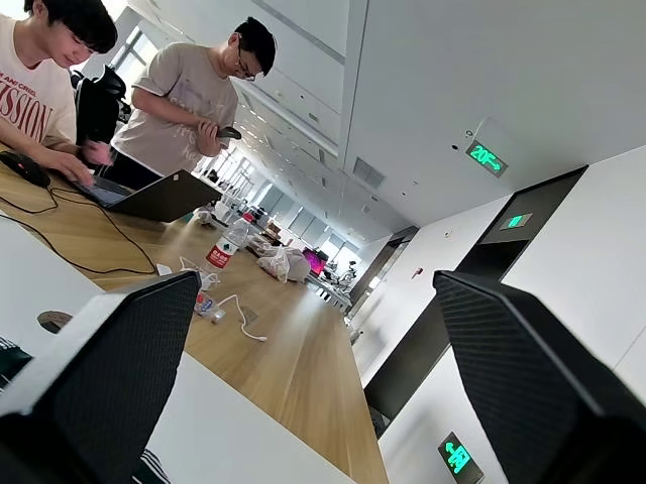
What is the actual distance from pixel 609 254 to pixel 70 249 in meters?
2.03

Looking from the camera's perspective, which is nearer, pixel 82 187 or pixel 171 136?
pixel 82 187

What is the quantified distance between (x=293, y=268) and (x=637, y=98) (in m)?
1.98

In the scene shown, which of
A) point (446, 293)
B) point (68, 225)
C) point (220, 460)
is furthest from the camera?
point (68, 225)

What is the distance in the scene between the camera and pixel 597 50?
4.774 ft

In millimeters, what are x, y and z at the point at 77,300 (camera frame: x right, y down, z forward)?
(-335, 55, 422)

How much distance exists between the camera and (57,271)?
0.45m

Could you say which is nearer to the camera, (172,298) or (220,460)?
(172,298)

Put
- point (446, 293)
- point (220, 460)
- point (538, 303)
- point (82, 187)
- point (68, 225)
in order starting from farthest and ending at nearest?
point (82, 187) > point (68, 225) > point (220, 460) > point (446, 293) > point (538, 303)

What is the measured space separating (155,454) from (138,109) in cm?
133.5

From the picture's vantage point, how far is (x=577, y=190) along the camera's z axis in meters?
2.01

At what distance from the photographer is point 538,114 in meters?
1.97

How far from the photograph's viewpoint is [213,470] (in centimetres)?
32.9

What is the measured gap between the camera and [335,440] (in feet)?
1.79

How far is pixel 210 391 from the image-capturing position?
438mm

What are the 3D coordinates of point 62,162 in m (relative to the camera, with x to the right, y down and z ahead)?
(-0.686, -0.261, 0.810)

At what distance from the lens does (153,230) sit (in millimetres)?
928

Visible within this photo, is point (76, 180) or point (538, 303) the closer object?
point (538, 303)

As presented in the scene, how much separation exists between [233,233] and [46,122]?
0.66 meters

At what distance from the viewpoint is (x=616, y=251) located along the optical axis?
1.44 m

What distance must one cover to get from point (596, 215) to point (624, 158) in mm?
446

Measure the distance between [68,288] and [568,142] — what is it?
266.9 cm

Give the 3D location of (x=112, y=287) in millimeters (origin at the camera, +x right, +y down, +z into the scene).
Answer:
(-349, 45, 515)
